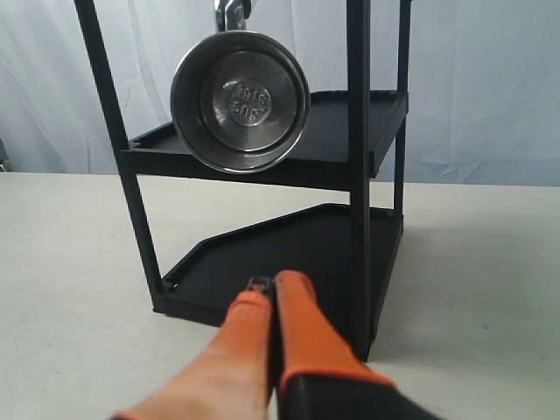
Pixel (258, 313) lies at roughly 0.092 m from the camera.
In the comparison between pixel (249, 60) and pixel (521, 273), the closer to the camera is pixel (249, 60).
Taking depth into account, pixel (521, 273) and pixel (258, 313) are 0.442 m apart.
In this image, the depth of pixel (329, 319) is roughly 0.400 m.
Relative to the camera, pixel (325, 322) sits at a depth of 0.091 m.
